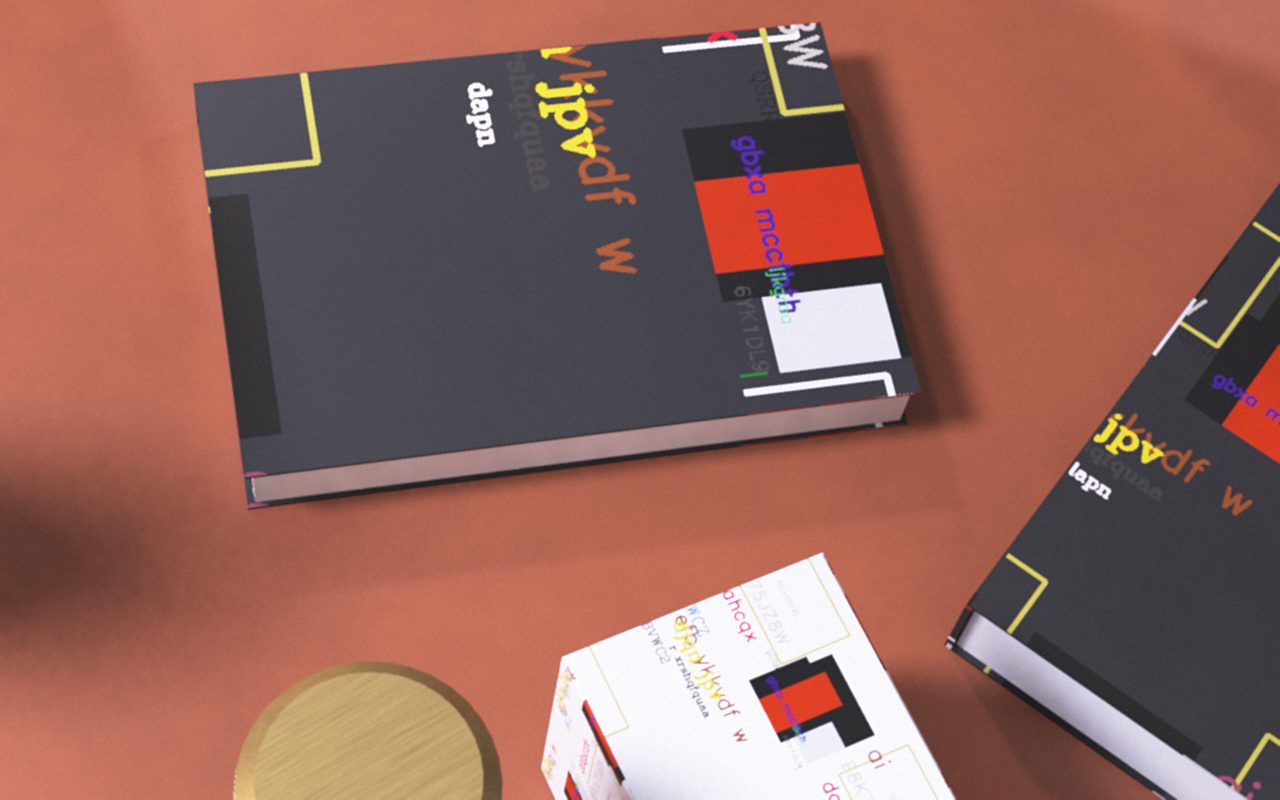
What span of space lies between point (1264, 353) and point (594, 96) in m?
0.20

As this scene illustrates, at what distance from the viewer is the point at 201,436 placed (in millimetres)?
670

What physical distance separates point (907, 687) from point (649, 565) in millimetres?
76

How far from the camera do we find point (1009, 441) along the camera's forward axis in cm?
69.4

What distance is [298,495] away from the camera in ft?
2.18

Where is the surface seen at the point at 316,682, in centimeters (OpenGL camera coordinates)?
(-6.5, -5.7, -50.0)

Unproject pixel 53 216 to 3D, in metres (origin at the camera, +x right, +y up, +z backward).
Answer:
(-0.164, 0.051, -0.698)

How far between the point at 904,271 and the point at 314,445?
181mm

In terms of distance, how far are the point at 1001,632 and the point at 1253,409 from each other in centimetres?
9.8

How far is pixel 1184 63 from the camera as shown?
0.76 m

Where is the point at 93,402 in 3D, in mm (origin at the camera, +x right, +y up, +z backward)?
(-147, -1, -672)

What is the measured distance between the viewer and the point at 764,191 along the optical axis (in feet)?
2.30

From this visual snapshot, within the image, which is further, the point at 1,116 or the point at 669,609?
the point at 1,116

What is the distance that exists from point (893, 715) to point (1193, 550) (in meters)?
0.12

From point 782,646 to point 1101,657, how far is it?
0.342 feet

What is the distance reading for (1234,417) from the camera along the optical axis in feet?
2.21

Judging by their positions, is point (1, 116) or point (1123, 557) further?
point (1, 116)

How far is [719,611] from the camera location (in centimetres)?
57.7

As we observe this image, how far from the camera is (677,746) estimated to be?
561mm

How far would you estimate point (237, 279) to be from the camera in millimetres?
672
